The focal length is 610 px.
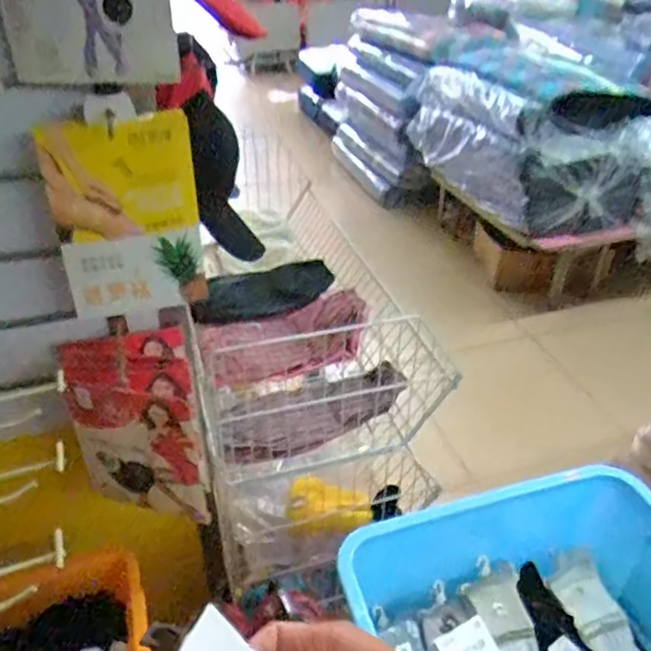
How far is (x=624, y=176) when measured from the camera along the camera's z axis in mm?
2198

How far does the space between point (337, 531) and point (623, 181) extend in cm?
171.3

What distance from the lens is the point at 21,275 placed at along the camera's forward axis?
2.514 ft

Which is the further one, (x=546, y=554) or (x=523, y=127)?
(x=523, y=127)

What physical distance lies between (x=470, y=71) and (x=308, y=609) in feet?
7.160

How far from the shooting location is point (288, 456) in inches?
40.83

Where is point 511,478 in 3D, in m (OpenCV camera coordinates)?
(0.721, 0.594, 2.353)

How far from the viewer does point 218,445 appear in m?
1.002

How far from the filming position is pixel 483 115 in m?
2.393

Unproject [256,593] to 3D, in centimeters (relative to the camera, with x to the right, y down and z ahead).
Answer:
(-13.4, 51.9, 117.1)

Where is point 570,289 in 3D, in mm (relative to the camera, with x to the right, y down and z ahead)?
(1060, -155, 2620)

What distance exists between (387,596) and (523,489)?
277mm

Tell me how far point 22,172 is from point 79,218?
76 millimetres

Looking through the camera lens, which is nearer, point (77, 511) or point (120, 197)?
point (120, 197)

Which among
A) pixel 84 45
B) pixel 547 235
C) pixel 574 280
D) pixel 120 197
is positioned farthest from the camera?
pixel 574 280

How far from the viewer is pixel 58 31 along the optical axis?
0.614 metres

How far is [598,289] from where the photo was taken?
2.603 m

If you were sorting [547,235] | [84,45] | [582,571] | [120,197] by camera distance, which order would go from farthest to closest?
1. [547,235]
2. [582,571]
3. [120,197]
4. [84,45]

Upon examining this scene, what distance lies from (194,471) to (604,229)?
195.7 centimetres

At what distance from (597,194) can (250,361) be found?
1.549 meters

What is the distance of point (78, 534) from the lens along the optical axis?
3.549 ft

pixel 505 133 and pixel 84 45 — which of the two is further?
pixel 505 133

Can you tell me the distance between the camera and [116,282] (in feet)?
2.434
